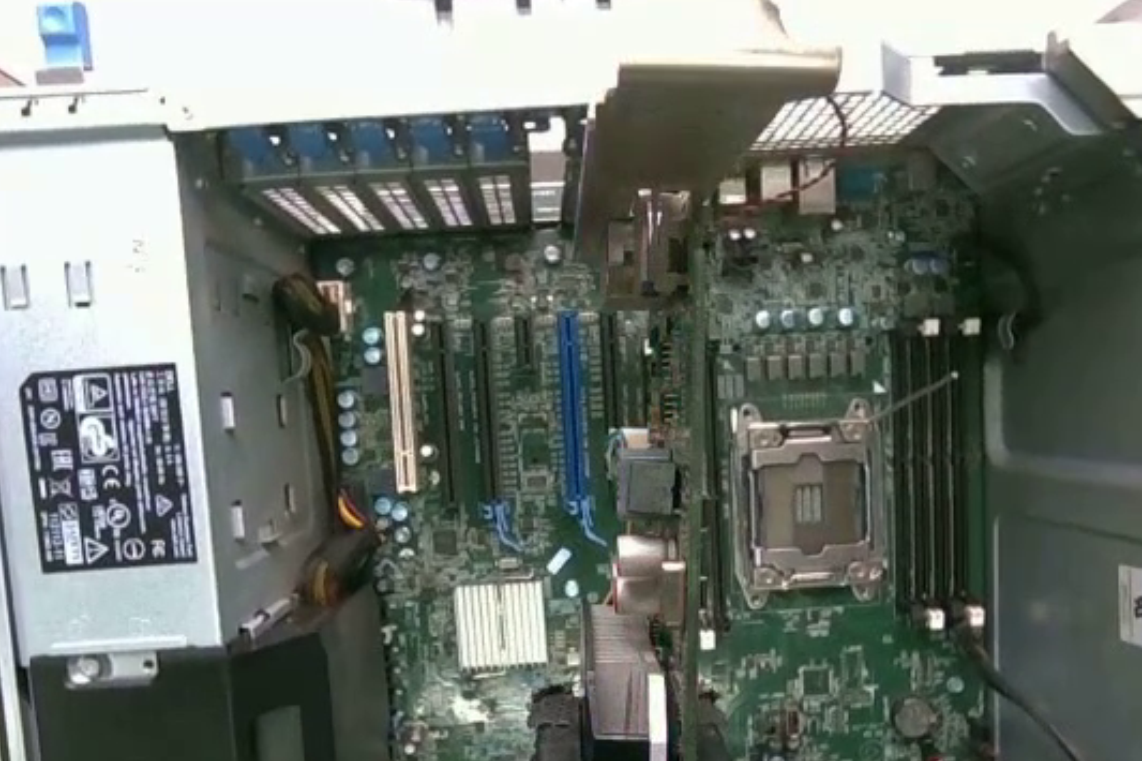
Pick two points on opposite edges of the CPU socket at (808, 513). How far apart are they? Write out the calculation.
Physical span: about 8.3 cm
Endpoints: (804, 424), (813, 589)
Span in the image = sqrt((813 - 804)^2 + (589 - 424)^2) = 165 px
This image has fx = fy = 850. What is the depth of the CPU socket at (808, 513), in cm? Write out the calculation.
Distance from the camera = focal length * physical span / span in the image = 850 * 8.3 / 165 = 42.8 cm
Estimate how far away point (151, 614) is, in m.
0.273
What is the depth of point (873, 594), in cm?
42.9
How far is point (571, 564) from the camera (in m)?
0.423
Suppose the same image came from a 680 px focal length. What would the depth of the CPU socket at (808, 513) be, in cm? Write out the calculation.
Distance from the camera = focal length * physical span / span in the image = 680 * 8.3 / 165 = 34.2 cm
